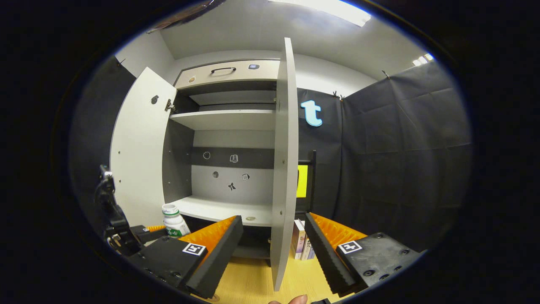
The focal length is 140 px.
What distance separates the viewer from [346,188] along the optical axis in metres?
0.977

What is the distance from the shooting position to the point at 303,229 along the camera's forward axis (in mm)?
511

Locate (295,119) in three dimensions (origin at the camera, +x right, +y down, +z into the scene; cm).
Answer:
(3.5, -5.8, 18.6)

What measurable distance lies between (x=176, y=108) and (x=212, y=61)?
1.456m

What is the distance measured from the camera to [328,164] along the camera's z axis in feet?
3.495

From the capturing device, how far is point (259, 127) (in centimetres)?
69.4

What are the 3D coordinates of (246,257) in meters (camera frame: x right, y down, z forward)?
(-0.107, 0.505, 0.425)

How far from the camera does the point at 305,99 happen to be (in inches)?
44.21

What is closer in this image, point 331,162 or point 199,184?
point 199,184

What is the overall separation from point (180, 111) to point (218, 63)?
318 millimetres

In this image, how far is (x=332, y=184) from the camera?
3.454ft

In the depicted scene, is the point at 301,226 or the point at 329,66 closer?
the point at 301,226

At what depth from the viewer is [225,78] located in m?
0.454

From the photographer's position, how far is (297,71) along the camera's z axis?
4.623 ft

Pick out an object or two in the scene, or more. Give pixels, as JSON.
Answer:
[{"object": "bottle", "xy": [174, 220]}]

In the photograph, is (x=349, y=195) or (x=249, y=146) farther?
(x=349, y=195)

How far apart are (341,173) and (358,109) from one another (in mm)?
655

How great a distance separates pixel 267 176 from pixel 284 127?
55.4 centimetres
